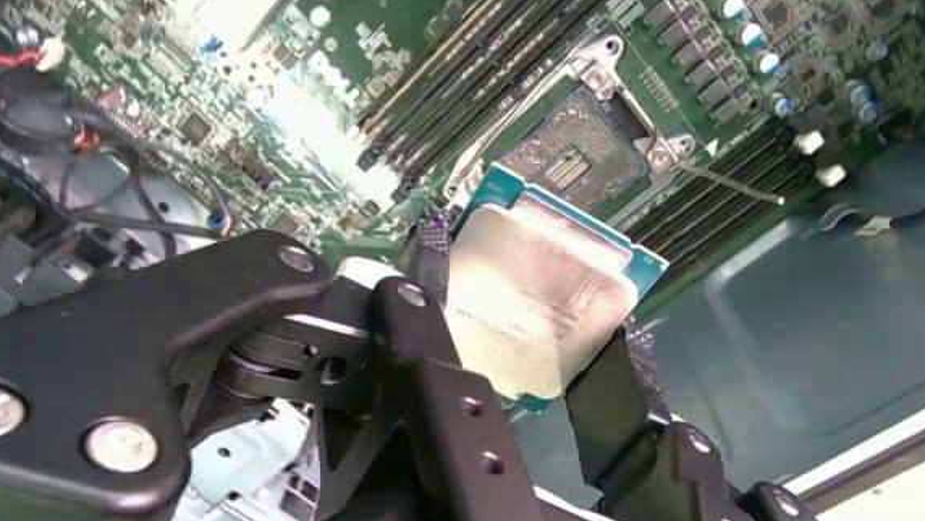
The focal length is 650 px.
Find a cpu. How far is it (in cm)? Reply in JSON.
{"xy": [540, 292], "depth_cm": 14.2}
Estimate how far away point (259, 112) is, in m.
0.291
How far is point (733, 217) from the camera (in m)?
0.309
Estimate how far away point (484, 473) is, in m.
0.076
